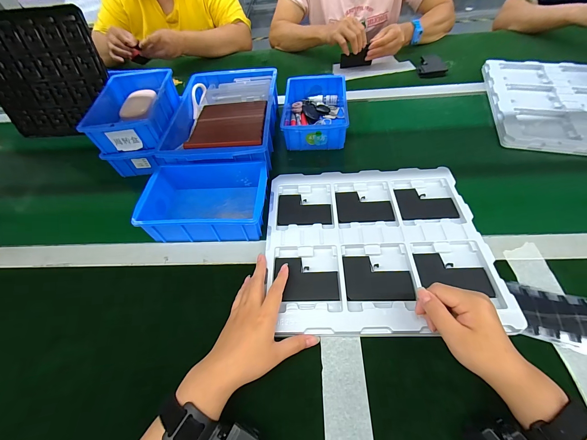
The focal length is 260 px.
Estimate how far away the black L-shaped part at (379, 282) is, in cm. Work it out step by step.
Edge pixels: (345, 279), (412, 280)
Real size ≈ 9.5 cm
Size in the image = sqrt((412 - 345)^2 + (280 - 279)^2) = 67 px
Depth = focal length * real size / size in the image = 260 * 9.5 / 67 = 36.9 cm
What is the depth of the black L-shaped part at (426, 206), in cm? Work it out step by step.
Edge pixels: (397, 204), (454, 203)
Real size ≈ 9.3 cm
Size in the image = sqrt((454 - 397)^2 + (204 - 203)^2) = 57 px
Depth = focal length * real size / size in the image = 260 * 9.3 / 57 = 42.4 cm
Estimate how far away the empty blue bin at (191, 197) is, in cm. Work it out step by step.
Edge pixels: (136, 203), (265, 201)
Real size ≈ 22.1 cm
Size in the image = sqrt((265 - 136)^2 + (203 - 201)^2) = 129 px
Depth = focal length * real size / size in the image = 260 * 22.1 / 129 = 44.5 cm
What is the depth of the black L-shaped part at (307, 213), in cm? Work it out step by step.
Edge pixels: (277, 210), (331, 210)
Real size ≈ 9.2 cm
Size in the image = 331 - 277 = 54 px
Depth = focal length * real size / size in the image = 260 * 9.2 / 54 = 44.3 cm
